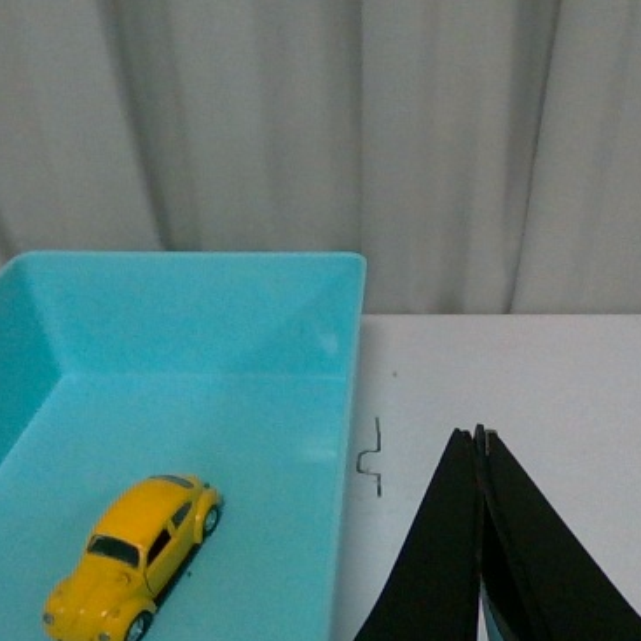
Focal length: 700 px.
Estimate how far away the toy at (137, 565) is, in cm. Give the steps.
True span ≈ 4.9 cm
Endpoints: (89, 534), (170, 587)
Span in pixels = √((170 − 89)² + (587 − 534)²) = 97 px
Distance from the camera = focal length × true span ÷ span in pixels = 700 × 4.9 ÷ 97 = 35.4 cm
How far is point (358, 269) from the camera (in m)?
0.480
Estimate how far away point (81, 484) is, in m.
0.437
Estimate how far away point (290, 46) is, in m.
0.473
